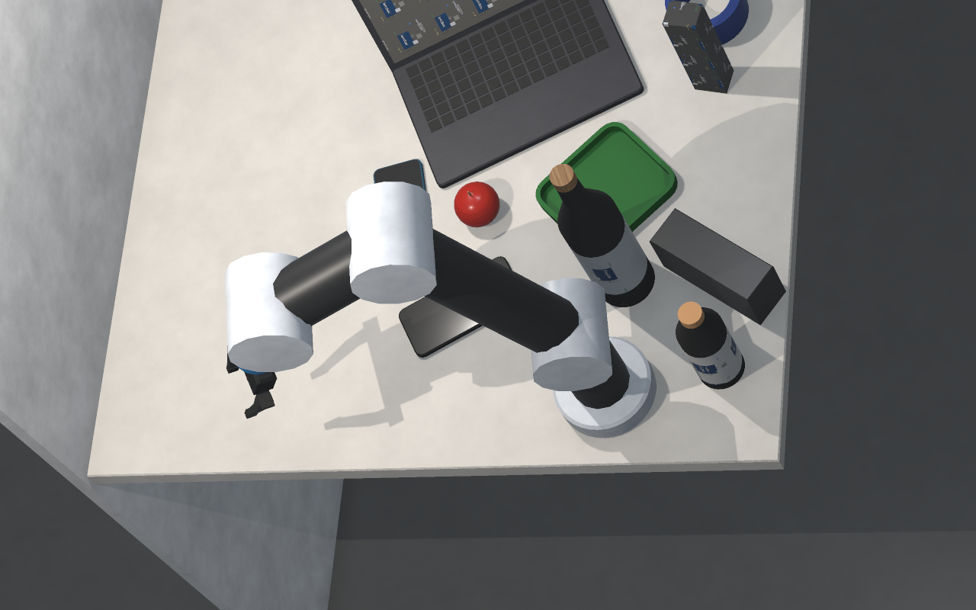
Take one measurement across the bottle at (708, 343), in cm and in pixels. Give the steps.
Real size ≈ 5.8 cm
Opposite edges: (687, 356), (729, 332)
Size in pixels = √((729 - 687)² + (356 - 332)²) = 48 px
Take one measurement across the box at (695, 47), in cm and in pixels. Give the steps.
Real size ≈ 5.6 cm
Opposite edges: (678, 56), (717, 37)
Size in pixels = √((717 - 678)² + (56 - 37)²) = 43 px
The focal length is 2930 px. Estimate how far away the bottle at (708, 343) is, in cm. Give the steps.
Depth = focal length · real size / size in pixels = 2930 · 5.8 / 48 = 354.0 cm
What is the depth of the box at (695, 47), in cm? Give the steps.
Depth = focal length · real size / size in pixels = 2930 · 5.6 / 43 = 381.6 cm
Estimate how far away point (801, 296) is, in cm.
465.1
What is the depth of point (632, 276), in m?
3.667
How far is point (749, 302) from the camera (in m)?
3.601
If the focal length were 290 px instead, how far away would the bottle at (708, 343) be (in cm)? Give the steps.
Depth = focal length · real size / size in pixels = 290 · 5.8 / 48 = 35.0 cm
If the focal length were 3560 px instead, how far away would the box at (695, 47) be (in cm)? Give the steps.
Depth = focal length · real size / size in pixels = 3560 · 5.6 / 43 = 463.6 cm
